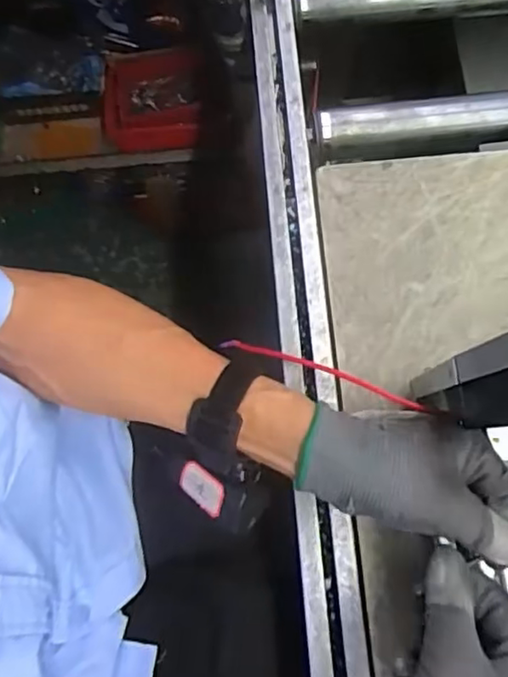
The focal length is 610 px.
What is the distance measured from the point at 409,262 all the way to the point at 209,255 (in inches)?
32.31

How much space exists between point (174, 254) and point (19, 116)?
0.444 metres

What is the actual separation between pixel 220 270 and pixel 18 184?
0.501 meters

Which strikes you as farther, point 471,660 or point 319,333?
point 319,333

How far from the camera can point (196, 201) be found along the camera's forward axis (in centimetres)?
123.4

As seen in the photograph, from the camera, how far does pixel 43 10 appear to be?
94.5cm

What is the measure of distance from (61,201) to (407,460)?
1.168 metres

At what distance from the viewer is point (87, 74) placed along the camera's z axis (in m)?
0.929

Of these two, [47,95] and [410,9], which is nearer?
[410,9]

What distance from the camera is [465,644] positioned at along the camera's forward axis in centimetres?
34.2

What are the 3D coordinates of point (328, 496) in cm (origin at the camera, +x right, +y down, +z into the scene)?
(4.7, 9.3, 39.0)

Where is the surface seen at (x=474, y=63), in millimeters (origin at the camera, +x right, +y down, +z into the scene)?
(348, -433, 874)

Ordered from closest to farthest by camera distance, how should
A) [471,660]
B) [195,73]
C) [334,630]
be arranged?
[471,660]
[334,630]
[195,73]

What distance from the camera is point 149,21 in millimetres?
881

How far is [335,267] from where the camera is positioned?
0.498 metres

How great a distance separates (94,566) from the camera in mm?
526

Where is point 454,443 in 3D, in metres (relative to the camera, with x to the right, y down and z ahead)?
(0.123, 0.061, 0.375)

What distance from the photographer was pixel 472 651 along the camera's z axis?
0.342 meters

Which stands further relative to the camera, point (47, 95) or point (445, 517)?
point (47, 95)

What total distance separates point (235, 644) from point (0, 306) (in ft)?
1.184

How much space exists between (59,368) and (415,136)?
0.371m

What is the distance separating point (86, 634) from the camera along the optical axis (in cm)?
52.0

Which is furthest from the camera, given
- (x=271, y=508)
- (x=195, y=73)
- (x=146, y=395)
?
(x=195, y=73)
